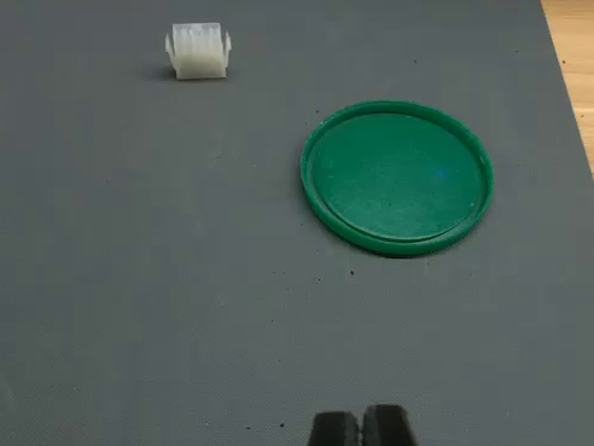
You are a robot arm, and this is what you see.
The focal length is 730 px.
[INFO] required jaw opening for the green lid @ (395, 174): 8.4cm
[INFO] the tiny whitish translucent plastic terminal @ (197, 50)_width: 3.0cm
[INFO] depth of the green lid @ (395, 174): 32.7cm
